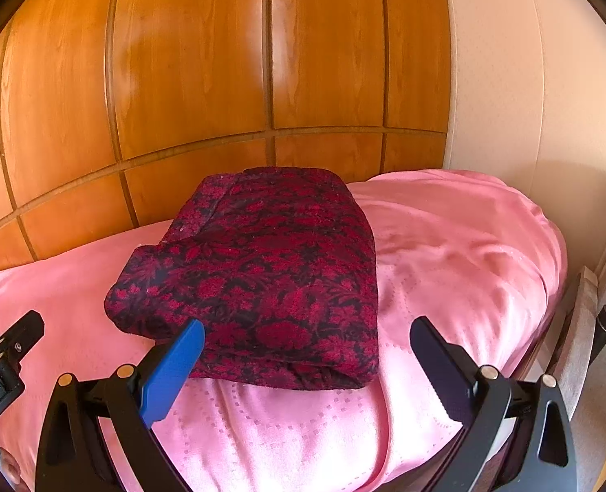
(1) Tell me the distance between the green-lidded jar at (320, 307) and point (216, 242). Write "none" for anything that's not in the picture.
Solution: none
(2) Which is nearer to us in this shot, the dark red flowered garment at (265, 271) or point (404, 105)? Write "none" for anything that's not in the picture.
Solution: The dark red flowered garment at (265, 271) is in front.
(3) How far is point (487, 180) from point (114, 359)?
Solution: Roughly 990 mm.
